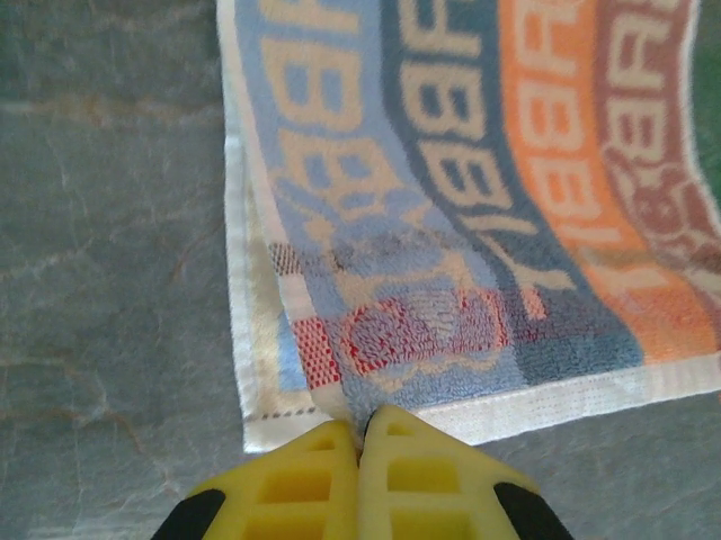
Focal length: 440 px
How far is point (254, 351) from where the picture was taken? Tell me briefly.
169 millimeters from the camera.
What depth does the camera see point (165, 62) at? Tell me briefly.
About 155 millimeters.
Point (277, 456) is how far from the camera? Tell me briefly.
Estimated at 74 millimeters.
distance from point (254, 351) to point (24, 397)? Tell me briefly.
About 74 millimeters apart.
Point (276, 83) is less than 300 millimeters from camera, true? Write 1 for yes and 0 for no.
1
